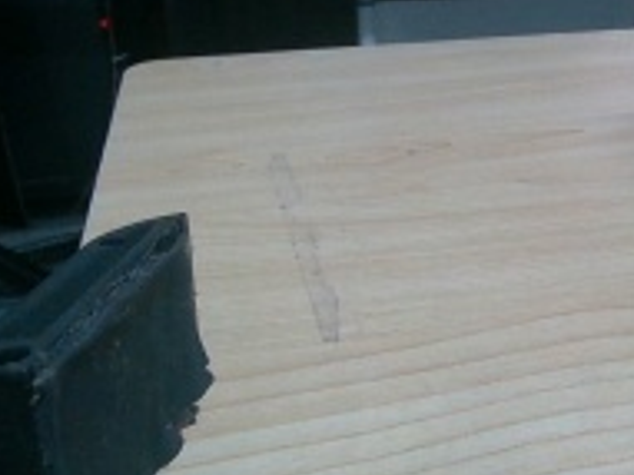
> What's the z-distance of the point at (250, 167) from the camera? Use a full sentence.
In this image, the depth of the point at (250, 167) is roughly 32.7 cm.
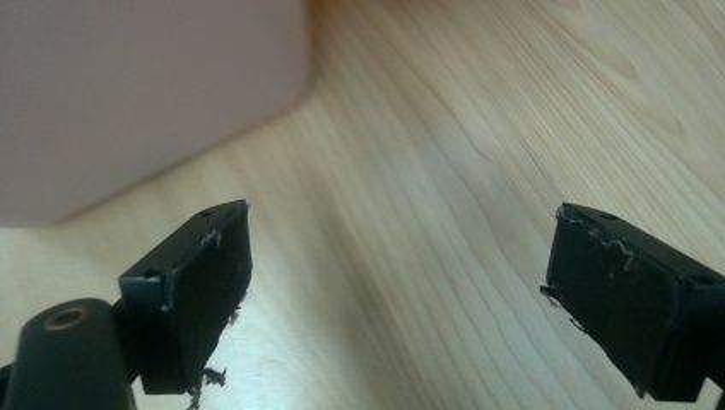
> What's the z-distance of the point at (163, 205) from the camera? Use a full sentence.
In this image, the depth of the point at (163, 205) is roughly 16.3 cm.
